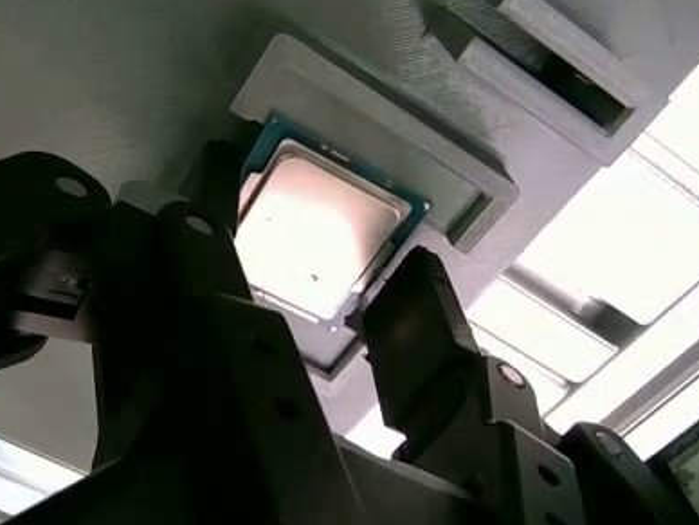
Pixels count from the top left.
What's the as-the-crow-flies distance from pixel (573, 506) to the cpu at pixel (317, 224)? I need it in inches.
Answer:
2.9 inches
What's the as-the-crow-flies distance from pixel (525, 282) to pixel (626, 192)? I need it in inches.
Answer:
1.2 inches
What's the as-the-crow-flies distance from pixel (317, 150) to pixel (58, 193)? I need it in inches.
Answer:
2.1 inches
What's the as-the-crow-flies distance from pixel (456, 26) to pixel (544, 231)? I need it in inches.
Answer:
2.4 inches
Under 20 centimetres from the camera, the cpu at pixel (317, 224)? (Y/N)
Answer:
Y.
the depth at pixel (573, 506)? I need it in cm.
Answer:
That's 9.2 centimetres.
